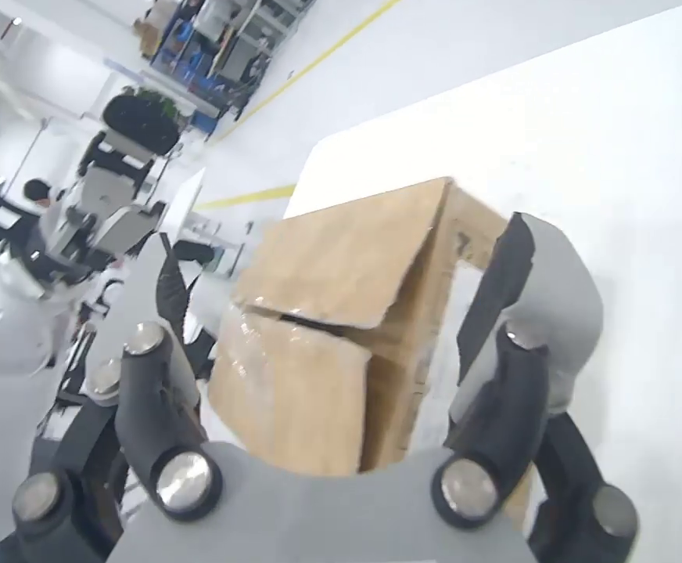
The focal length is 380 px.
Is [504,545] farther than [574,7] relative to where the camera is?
No

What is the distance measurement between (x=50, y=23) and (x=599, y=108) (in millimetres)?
7353

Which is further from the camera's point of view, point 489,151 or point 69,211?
point 489,151

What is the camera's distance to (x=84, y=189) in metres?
0.27

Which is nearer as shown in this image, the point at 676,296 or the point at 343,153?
the point at 676,296

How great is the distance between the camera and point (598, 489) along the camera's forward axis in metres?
0.08

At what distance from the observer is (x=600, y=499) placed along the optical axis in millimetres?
78

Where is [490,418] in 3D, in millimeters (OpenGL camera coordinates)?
(27, -25, -73)

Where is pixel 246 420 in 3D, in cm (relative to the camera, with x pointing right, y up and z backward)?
(-8.9, -12.6, -36.1)

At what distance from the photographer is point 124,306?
94 millimetres

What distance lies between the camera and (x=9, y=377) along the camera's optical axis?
0.34 meters

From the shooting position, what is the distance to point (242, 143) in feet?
14.68

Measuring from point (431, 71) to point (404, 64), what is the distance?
1.000ft

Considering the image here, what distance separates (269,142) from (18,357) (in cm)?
353.0

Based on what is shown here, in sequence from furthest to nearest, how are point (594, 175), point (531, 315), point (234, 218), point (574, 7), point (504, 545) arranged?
point (234, 218) → point (574, 7) → point (594, 175) → point (531, 315) → point (504, 545)

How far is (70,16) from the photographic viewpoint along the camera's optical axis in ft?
16.01

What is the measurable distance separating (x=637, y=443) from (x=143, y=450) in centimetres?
31.3

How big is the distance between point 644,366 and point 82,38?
24.052 ft

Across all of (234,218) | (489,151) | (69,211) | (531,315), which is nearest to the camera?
(531,315)

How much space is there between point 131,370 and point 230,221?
369.2cm

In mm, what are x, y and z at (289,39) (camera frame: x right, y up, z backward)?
(-711, 3179, -4539)

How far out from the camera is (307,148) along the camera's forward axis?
106.23 inches

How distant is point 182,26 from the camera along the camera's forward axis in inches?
202.45
